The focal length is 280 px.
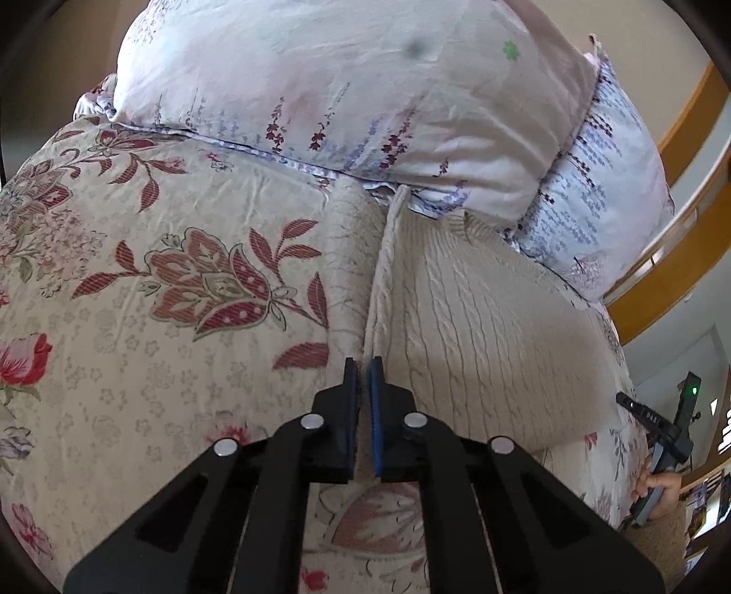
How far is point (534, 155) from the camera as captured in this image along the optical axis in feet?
0.87

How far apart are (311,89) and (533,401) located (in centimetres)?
30.8

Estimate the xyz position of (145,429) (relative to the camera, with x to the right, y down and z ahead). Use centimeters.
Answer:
(-9.6, 5.7, 8.5)

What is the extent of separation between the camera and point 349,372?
0.352 feet

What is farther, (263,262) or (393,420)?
(263,262)

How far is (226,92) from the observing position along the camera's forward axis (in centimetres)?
15.9

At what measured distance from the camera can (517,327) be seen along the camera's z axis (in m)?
0.23

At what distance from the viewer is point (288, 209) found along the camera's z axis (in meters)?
0.21

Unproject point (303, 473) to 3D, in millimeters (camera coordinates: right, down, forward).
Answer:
(-16, 45, 61)

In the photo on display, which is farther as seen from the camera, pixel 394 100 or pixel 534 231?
pixel 534 231

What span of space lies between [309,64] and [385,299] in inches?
7.28

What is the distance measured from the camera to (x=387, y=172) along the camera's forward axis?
250mm

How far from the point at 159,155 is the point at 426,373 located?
0.27 meters

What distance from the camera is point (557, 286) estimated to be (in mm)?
429

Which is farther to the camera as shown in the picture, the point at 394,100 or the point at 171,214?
the point at 394,100

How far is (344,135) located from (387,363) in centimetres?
18.7

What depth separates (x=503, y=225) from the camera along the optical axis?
320mm
